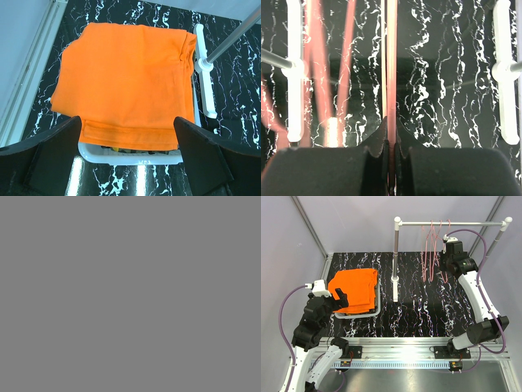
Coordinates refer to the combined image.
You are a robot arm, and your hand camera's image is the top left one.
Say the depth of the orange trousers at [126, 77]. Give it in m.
About 0.346 m.
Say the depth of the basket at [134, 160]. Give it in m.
About 0.314 m.
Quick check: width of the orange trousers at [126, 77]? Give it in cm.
About 27.9 cm.
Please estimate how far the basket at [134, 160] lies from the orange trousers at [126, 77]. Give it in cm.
About 17.2 cm.
